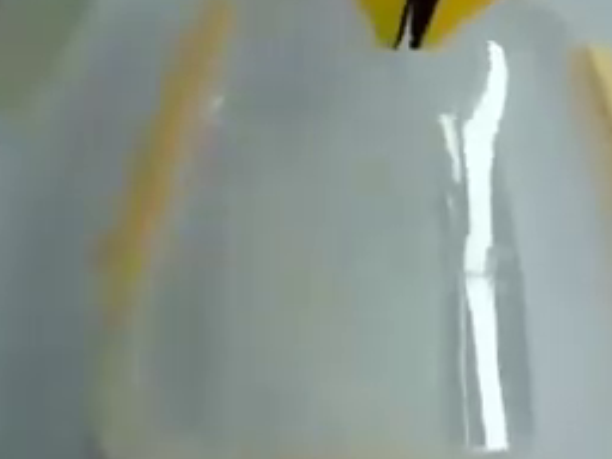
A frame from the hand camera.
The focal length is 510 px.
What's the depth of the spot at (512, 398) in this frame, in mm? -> 165mm
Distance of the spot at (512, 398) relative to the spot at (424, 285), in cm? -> 5.5cm
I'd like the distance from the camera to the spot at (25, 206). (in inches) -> 8.4in
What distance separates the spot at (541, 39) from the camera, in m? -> 0.300m
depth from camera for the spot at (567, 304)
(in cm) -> 18.8cm
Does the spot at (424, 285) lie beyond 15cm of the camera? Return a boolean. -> true
